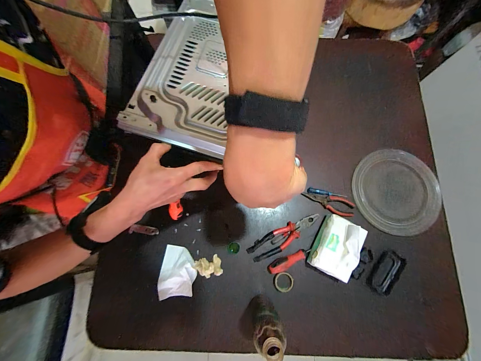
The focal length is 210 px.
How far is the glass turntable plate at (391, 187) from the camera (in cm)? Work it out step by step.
Endpoints: (352, 192), (440, 192)
Physical size ≈ 25.5 cm
Size in the image = 440 - 352 = 88 px
Depth = focal length × physical size / size in the image = 210 × 25.5 / 88 = 60.9 cm
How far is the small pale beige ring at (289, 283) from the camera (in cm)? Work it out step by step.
Endpoints: (273, 282), (294, 282)
Physical size ≈ 5.3 cm
Size in the image = 294 - 273 = 21 px
Depth = focal length × physical size / size in the image = 210 × 5.3 / 21 = 53.0 cm
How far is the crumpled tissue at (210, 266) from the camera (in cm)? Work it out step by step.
Endpoints: (194, 268), (221, 260)
Physical size ≈ 7.1 cm
Size in the image = √((221 - 194)² + (268 - 260)²) = 28 px
Depth = focal length × physical size / size in the image = 210 × 7.1 / 28 = 53.2 cm
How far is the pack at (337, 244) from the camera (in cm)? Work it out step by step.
Endpoints: (351, 222), (325, 273)
Physical size ≈ 14.2 cm
Size in the image = √((351 - 325)² + (273 - 222)²) = 57 px
Depth = focal length × physical size / size in the image = 210 × 14.2 / 57 = 52.3 cm
